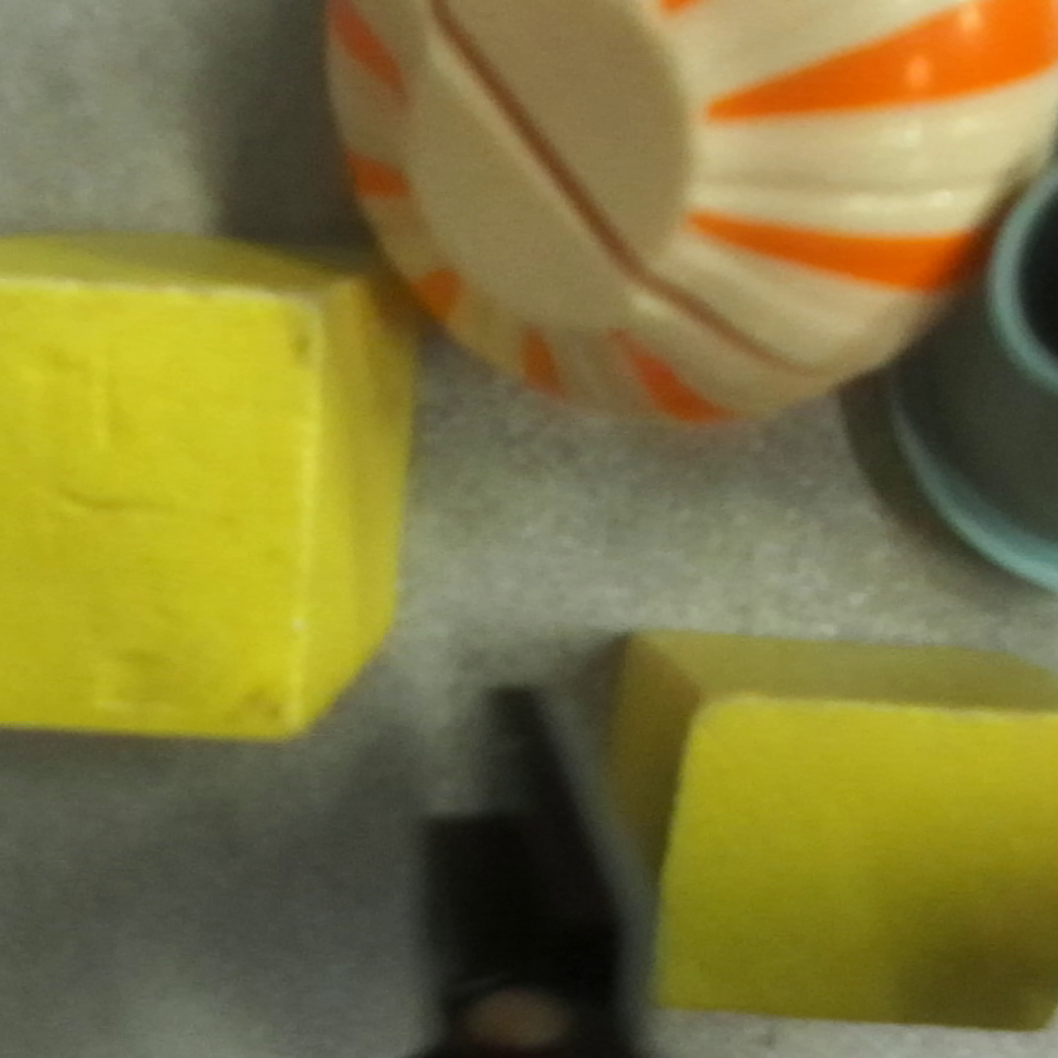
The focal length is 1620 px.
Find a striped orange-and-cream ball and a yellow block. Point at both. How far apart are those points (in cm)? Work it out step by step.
Striped orange-and-cream ball: pixel (702, 132), depth ≈ 10.2 cm
Yellow block: pixel (141, 384), depth ≈ 13.0 cm
Gap in the image plane ≈ 4.0 cm
Depth gap = 13.0 − 10.2 = 2.8 cm
Distance = √(gap in the image plane² + depth gap²) = √(4.0² + 2.8²) = 4.9 cm
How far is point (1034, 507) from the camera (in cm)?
15.0
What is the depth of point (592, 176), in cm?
10.7
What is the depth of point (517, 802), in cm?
13.2
